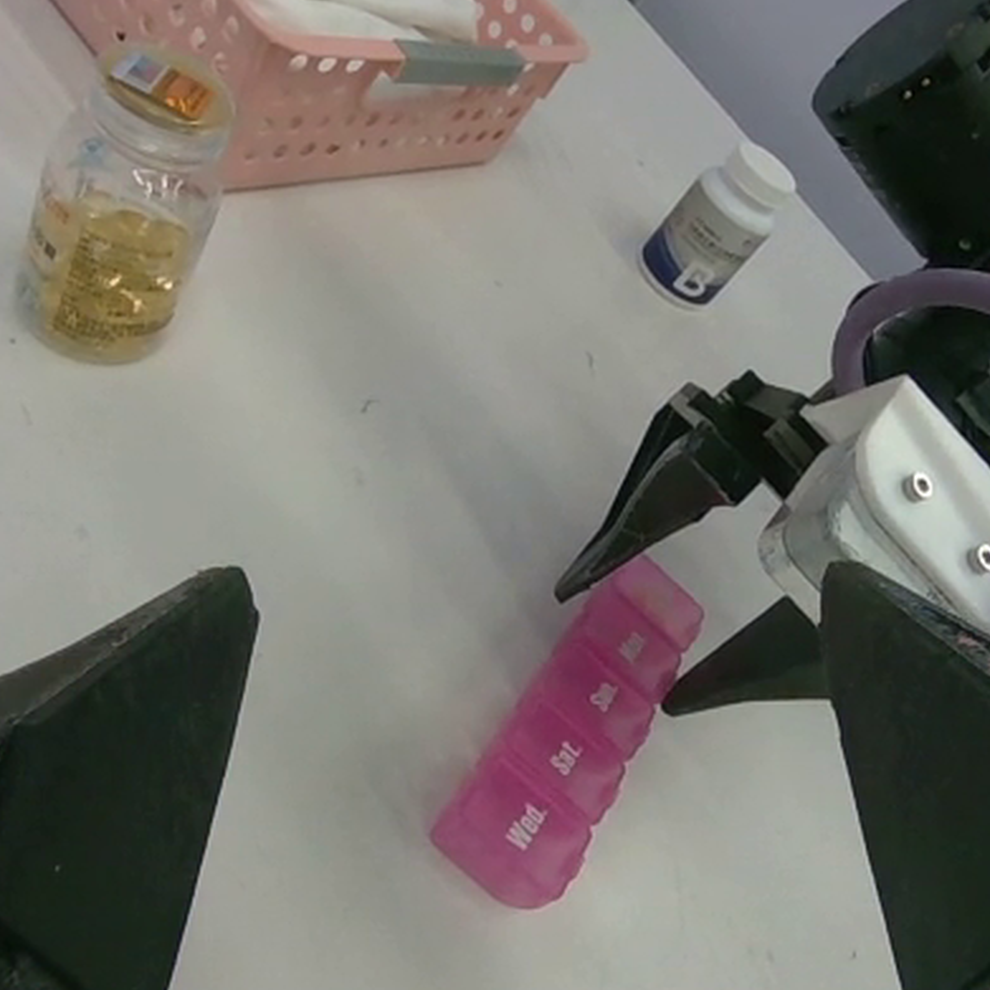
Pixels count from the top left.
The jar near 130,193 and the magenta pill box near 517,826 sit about 0.213 m from each other.
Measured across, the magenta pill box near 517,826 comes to 0.039 m.
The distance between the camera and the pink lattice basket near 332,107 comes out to 0.405 m.
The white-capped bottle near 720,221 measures 0.048 m across.
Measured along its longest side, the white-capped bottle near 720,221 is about 0.092 m.
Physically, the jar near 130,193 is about 0.102 m in length.
